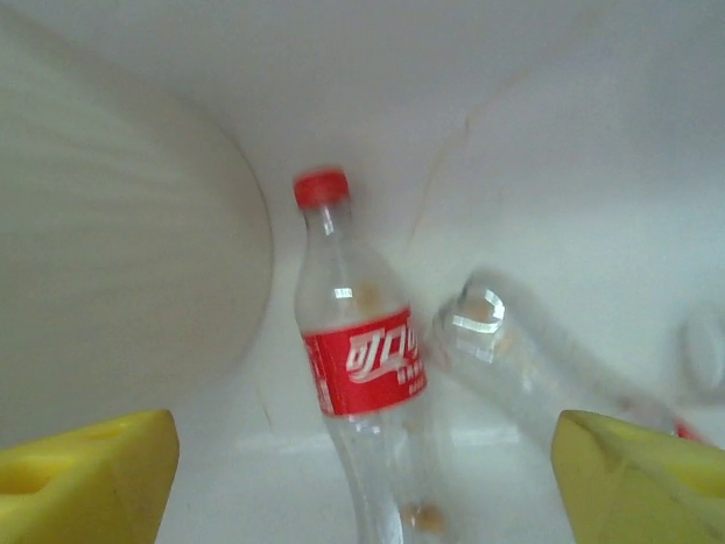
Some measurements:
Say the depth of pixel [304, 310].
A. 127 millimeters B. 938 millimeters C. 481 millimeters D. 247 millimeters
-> D
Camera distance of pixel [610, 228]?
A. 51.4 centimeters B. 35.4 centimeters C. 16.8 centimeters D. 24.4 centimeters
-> D
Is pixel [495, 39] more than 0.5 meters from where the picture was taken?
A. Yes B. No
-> B
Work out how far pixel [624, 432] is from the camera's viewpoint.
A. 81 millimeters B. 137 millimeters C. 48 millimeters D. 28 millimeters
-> A
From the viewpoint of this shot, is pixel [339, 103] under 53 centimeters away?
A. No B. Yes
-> B
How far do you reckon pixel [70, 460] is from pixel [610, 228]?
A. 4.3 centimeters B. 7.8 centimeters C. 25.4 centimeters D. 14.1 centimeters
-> C
